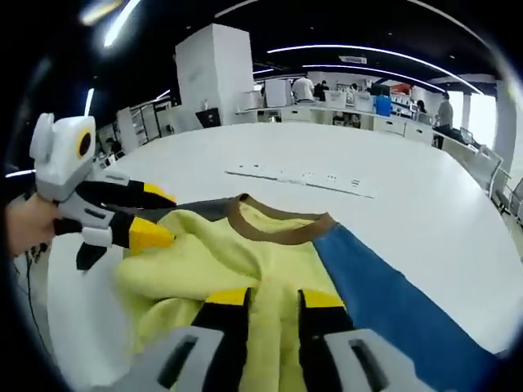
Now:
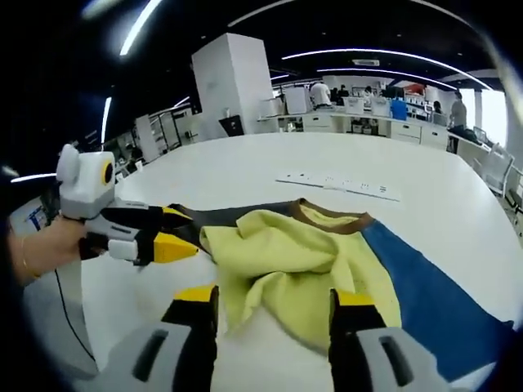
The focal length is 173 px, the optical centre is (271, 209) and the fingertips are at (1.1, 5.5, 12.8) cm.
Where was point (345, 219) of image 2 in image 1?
[295, 222]
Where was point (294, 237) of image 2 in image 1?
[211, 249]
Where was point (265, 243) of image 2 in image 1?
[174, 256]
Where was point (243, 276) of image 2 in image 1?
[145, 296]
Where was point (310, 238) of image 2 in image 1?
[228, 252]
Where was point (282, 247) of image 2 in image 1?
[190, 262]
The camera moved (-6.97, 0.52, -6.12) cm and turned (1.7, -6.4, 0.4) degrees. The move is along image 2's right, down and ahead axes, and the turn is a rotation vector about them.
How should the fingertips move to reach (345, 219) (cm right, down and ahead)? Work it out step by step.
In image 1: (295, 222)
Lens distortion: too large to triangulate
Estimated depth ≈ 26.1 cm
Right of the camera ≈ 12.0 cm
Down from the camera ≈ 1.6 cm
From the fingertips = (right, down, depth) - fingertips = (12.0, 1.6, 26.1) - (1.1, 5.5, 12.8) = (10.9, -3.9, 13.3) cm
Would closing now pinch that exact spot? no
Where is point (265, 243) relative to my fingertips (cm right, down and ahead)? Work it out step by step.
In image 1: (174, 256)
Lens distortion: too large to triangulate
Estimated depth ≈ 21.2 cm
Right of the camera = (x - centre x) * depth / focal length = (265 - 271) * 21.2 / 173 = -0.7 cm
Down from the camera = (y - centre y) * depth / focal length = (243 - 209) * 21.2 / 173 = 4.2 cm
From the fingertips = (right, down, depth) - fingertips = (-0.7, 4.2, 21.2) - (1.1, 5.5, 12.8) = (-1.8, -1.3, 8.4) cm
Would closing now pinch that exact spot? no
